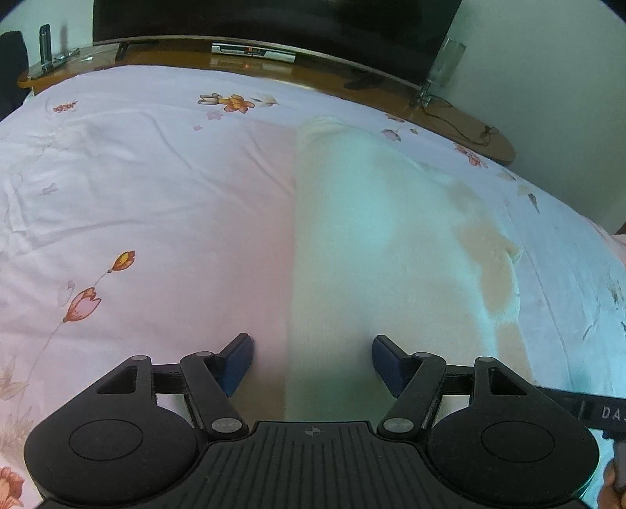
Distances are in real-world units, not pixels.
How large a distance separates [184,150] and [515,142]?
1.379 meters

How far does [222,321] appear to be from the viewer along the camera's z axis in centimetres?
16.0

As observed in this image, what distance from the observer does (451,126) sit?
774mm

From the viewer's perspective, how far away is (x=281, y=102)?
0.352 m

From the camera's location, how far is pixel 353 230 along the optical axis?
172mm

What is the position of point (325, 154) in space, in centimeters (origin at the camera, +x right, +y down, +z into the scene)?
(1.0, -9.1, 21.8)

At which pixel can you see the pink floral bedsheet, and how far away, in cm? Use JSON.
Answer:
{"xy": [137, 188], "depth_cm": 20.0}

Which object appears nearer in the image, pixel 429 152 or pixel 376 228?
pixel 376 228

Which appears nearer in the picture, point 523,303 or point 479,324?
point 479,324

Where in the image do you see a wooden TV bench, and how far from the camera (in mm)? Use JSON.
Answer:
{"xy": [274, 71], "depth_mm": 719}

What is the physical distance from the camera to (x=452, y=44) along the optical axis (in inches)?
27.00

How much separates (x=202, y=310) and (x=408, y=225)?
0.145 metres

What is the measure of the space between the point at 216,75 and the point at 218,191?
296mm

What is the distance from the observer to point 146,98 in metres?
0.288

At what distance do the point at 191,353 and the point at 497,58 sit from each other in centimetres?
132.8

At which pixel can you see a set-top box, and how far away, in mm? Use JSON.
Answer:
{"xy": [252, 51], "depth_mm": 710}

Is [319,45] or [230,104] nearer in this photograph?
[230,104]

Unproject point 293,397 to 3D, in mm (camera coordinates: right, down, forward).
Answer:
(-9, 59, 128)

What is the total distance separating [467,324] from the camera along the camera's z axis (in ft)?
0.530

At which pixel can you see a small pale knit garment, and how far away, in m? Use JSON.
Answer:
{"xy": [376, 243], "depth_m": 0.172}

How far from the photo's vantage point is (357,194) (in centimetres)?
19.7
